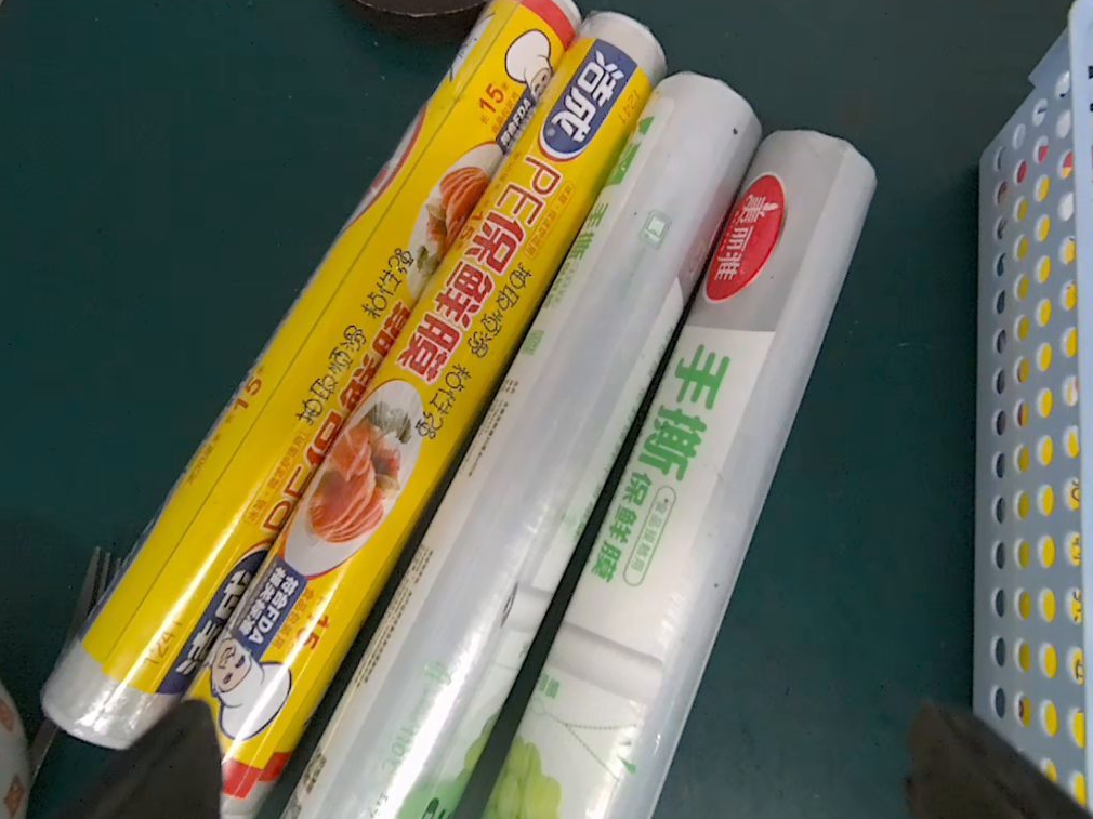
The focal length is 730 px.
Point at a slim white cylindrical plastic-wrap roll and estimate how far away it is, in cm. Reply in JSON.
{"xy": [581, 779], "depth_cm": 21.5}
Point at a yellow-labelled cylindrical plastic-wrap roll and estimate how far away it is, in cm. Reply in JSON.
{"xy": [134, 658], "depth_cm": 23.6}
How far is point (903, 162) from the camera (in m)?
0.320
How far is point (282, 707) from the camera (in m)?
0.233
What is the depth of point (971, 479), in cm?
28.0
